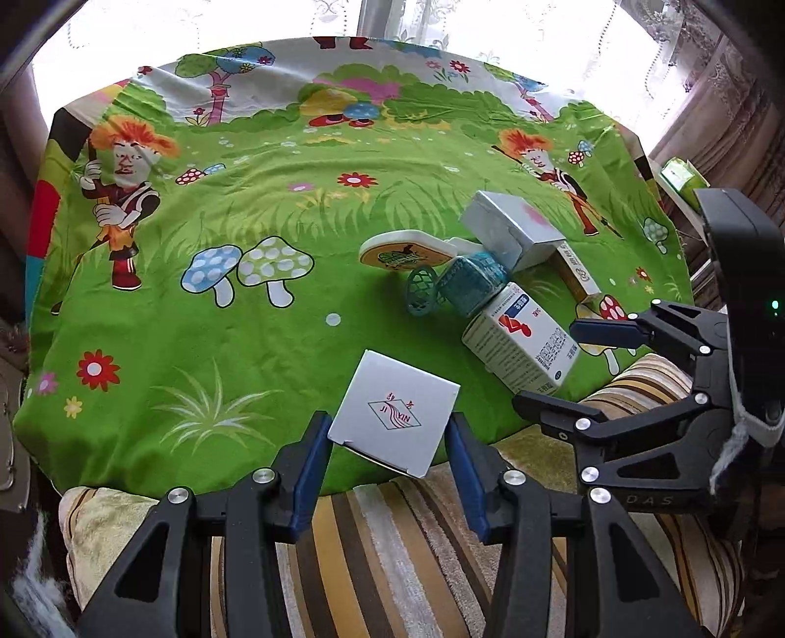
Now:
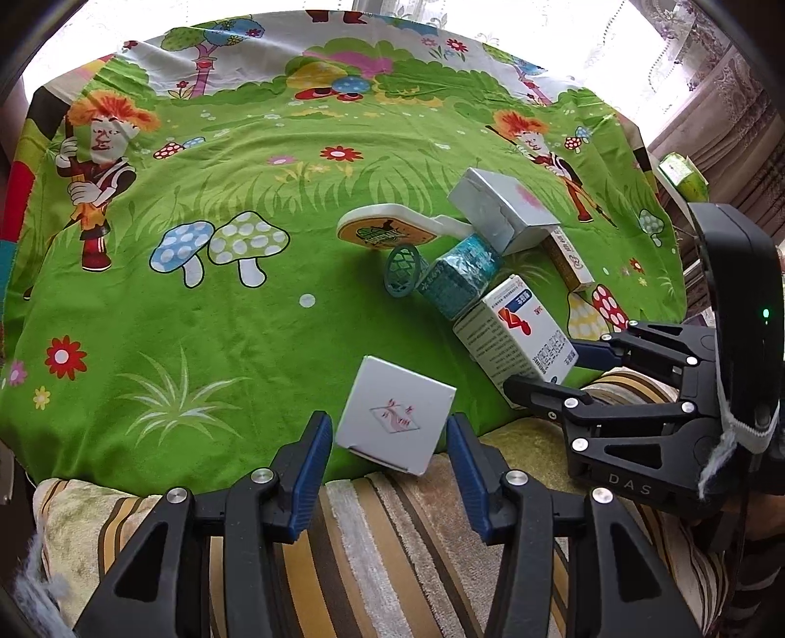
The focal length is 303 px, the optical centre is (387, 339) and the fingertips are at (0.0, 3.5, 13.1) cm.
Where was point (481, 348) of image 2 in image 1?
[489, 354]
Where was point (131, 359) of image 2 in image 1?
[165, 373]
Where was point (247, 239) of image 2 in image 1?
[273, 263]
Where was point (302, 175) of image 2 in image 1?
[322, 201]
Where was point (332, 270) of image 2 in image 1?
[355, 292]
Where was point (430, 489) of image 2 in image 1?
[451, 489]
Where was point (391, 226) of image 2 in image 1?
[411, 251]
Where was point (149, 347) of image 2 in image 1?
[183, 362]
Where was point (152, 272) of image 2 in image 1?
[184, 292]
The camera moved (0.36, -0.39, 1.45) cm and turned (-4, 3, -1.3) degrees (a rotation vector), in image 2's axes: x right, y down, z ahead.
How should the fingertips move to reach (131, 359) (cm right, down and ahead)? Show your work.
In image 1: (165, 373)
Lens distortion: too large to triangulate
Depth by eye ~ 12.9 cm
Right of the camera ~ -14.8 cm
Down from the camera ~ 1.2 cm
From the fingertips = (right, down, depth) - fingertips = (-14.8, 1.2, 12.9) - (0.0, 3.5, 13.1) = (-14.8, -2.3, -0.2) cm
Would closing now pinch that exact spot? no
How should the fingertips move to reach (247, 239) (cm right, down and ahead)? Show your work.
In image 1: (273, 263)
Lens distortion: too large to triangulate
Depth by eye ~ 18.8 cm
Right of the camera ~ -9.8 cm
Down from the camera ~ -7.0 cm
From the fingertips = (right, down, depth) - fingertips = (-9.8, -7.0, 18.8) - (0.0, 3.5, 13.1) = (-9.8, -10.5, 5.7) cm
Would closing now pinch that exact spot? no
